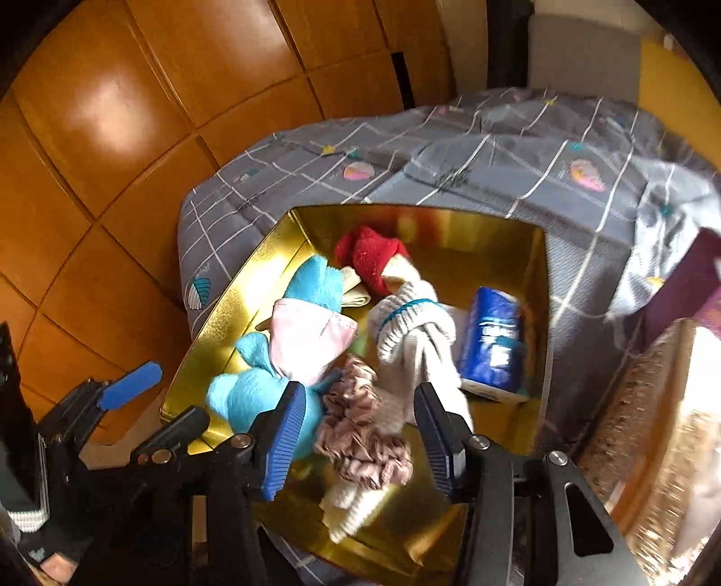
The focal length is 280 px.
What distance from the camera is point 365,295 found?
0.821ft

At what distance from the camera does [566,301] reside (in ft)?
0.652

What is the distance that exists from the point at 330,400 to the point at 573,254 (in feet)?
0.891

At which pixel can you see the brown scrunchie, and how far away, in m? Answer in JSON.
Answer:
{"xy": [361, 433], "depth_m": 0.151}

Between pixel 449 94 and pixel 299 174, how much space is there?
1.056 metres

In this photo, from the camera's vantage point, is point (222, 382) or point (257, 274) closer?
point (222, 382)

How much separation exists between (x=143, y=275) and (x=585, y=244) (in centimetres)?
103.0

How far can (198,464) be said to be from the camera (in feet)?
0.218

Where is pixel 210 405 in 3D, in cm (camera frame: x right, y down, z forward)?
(-9.5, 5.8, 15.2)

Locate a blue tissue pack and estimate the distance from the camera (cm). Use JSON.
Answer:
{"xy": [494, 343], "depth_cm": 16.7}

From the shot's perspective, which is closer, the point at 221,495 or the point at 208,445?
the point at 221,495

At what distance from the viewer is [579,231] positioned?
0.220 meters

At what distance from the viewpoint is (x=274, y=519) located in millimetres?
173

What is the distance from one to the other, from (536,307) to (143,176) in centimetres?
89.6

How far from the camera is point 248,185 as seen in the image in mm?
530

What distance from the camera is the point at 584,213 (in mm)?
244

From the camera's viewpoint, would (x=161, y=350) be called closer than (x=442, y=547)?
No

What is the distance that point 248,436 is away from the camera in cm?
7.8

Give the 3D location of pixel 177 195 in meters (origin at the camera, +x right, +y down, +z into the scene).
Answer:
(-0.530, -0.350, 0.626)

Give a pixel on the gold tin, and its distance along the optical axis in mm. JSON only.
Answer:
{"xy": [235, 293], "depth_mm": 267}
